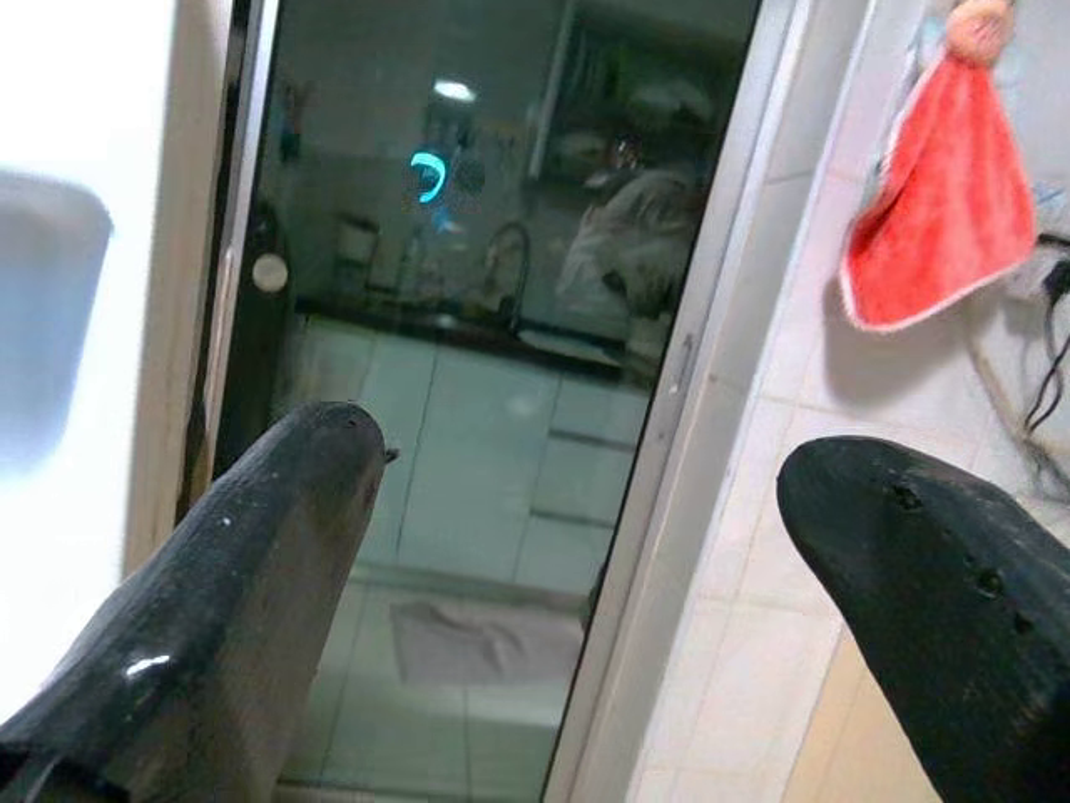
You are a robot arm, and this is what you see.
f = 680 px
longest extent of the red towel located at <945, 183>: 9.4 inches
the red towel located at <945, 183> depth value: 27.4 inches
